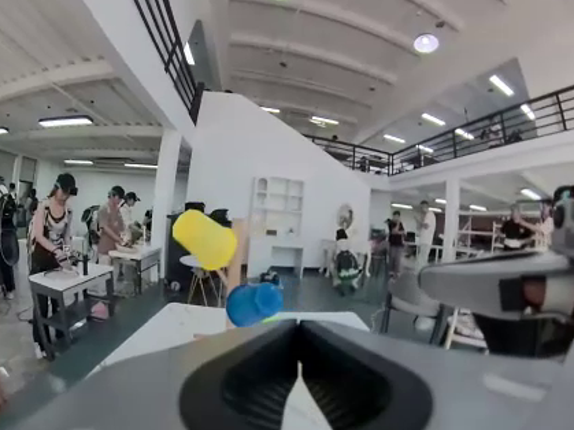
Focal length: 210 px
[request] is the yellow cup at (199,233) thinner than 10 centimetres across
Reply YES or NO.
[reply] YES
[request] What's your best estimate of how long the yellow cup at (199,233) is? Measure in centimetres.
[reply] 9.8 centimetres
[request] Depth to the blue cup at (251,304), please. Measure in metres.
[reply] 0.283 metres
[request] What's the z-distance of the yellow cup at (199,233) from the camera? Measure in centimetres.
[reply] 26.3 centimetres
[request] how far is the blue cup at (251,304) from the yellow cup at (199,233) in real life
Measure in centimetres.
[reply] 12.6 centimetres
